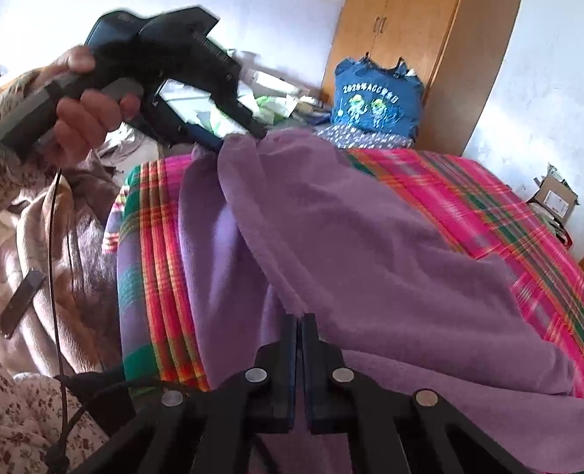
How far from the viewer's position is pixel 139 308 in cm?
16.6

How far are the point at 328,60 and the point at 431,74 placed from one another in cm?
78.9

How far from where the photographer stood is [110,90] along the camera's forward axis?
143 millimetres

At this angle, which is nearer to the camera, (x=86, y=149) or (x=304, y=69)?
(x=86, y=149)

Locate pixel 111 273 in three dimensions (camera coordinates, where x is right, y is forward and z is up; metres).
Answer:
(-0.365, 0.450, -0.068)

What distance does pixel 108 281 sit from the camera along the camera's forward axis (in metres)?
0.436

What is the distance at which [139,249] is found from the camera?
202 mm

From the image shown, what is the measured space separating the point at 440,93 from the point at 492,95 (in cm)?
49.1

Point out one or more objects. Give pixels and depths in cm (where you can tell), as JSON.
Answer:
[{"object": "purple fleece garment", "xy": [367, 250]}, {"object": "wooden wardrobe", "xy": [424, 32]}, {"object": "cardboard box", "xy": [554, 195]}, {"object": "blue bag", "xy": [374, 103], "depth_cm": 71.7}]

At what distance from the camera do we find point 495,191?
1.618 feet

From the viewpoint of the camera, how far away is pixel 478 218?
1.210ft

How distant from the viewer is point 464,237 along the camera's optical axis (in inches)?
12.40

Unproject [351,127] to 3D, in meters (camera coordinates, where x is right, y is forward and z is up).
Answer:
(0.182, 0.775, 0.345)

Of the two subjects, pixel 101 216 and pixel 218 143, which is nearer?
pixel 218 143

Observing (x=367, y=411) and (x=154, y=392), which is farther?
(x=154, y=392)

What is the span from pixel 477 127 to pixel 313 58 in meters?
1.072

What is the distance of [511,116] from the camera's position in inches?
38.06

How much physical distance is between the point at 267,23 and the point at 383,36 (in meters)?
0.644
